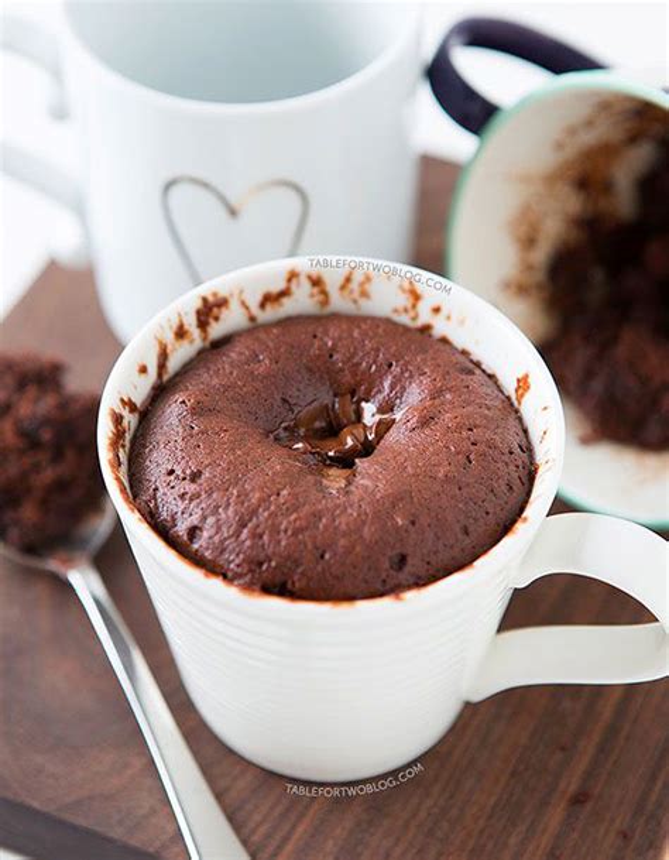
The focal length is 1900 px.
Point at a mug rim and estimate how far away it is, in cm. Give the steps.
Pixel: (322, 606)
Edge pixels: (98, 424), (551, 500)
Apparent size = √((551 - 98)² + (500 - 424)²) = 459 px
True size ≈ 8.5 cm
Depth = focal length × true size / apparent size = 1900 × 8.5 / 459 = 35.2 cm
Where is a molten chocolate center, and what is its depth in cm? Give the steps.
Pixel: (336, 430)
Edge pixels: (273, 437), (394, 422)
Apparent size = √((394 - 273)² + (437 - 422)²) = 122 px
True size ≈ 2.4 cm
Depth = focal length × true size / apparent size = 1900 × 2.4 / 122 = 37.4 cm
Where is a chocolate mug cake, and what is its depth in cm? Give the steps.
Pixel: (332, 459)
Edge pixels: (131, 459), (532, 459)
Apparent size = 532 - 131 = 401 px
True size ≈ 7.7 cm
Depth = focal length × true size / apparent size = 1900 × 7.7 / 401 = 36.5 cm
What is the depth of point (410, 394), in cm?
37.9
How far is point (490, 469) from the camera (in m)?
0.362
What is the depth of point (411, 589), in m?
0.347
